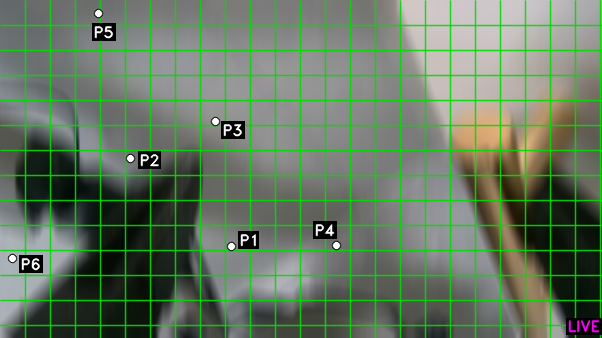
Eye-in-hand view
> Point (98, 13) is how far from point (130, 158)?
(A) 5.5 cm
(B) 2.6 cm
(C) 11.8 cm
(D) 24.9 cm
(D)
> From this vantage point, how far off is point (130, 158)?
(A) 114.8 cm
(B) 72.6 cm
(B)
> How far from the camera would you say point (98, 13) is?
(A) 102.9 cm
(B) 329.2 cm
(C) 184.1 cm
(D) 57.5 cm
(D)
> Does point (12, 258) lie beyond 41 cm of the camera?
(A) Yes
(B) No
(A)
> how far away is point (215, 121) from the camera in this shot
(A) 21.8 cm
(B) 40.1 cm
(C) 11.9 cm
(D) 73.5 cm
(D)
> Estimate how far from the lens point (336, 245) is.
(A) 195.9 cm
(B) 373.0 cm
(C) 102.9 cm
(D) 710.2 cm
(C)
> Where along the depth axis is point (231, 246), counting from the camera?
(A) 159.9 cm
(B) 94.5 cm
(B)
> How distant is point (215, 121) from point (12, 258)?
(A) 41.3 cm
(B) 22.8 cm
(A)
